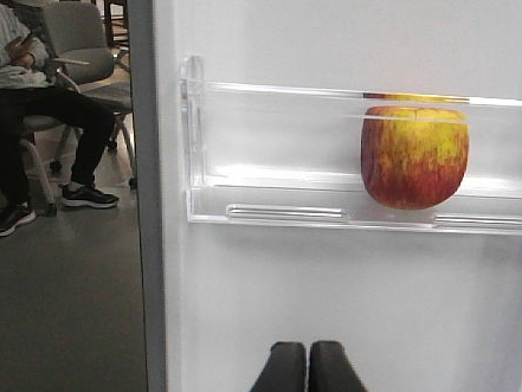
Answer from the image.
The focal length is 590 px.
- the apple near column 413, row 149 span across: 64 millimetres.
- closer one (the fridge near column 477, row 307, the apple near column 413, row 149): The apple.
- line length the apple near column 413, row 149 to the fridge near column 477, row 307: 192 millimetres.
